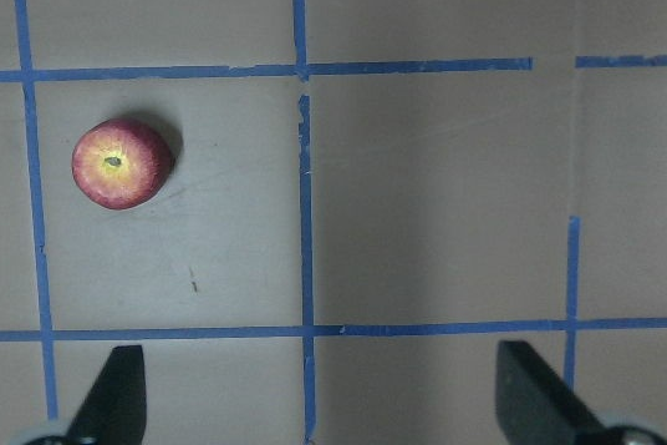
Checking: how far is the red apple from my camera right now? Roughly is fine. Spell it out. forty-five centimetres
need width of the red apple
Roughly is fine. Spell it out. seven centimetres
